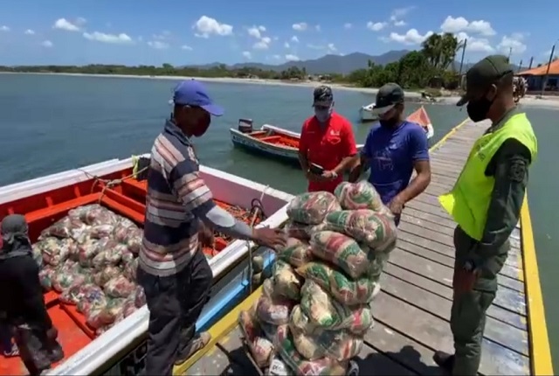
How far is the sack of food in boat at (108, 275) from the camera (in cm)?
384.2
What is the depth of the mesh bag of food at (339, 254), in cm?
179.9
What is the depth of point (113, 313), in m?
3.367
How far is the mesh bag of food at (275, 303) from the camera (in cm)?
200.8
